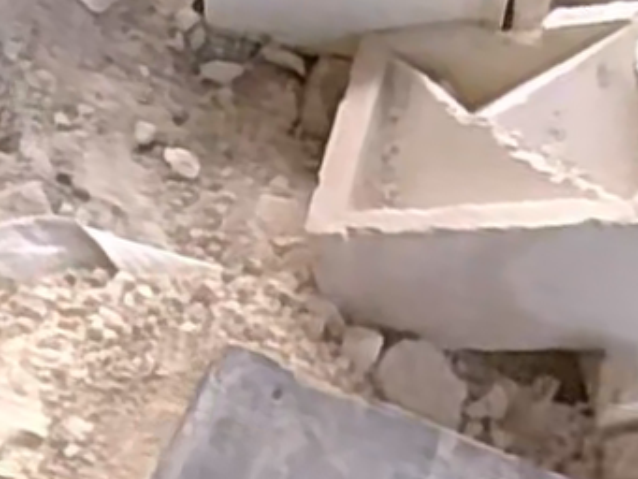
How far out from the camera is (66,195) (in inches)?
32.83

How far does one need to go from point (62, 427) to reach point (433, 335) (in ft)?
0.743

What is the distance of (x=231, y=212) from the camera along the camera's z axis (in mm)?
858

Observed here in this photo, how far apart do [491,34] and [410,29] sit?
0.168 ft

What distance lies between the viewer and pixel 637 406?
0.760 meters

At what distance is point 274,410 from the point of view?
0.730m

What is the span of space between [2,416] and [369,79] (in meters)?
0.332

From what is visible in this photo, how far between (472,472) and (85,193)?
0.962ft

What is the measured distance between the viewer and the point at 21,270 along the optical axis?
784mm

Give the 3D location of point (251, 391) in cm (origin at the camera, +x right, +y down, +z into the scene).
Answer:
(-3.6, 8.1, 73.0)

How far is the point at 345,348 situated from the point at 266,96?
0.209 m

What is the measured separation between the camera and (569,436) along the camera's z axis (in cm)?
81.7

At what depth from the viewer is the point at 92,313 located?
76.1 centimetres

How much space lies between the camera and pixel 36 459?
69.1cm

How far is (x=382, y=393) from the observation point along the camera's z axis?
0.789 metres

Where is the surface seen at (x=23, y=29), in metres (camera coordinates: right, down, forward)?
(-0.208, -0.149, 0.930)

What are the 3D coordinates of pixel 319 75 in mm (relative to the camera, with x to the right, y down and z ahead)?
(0, -114, 941)
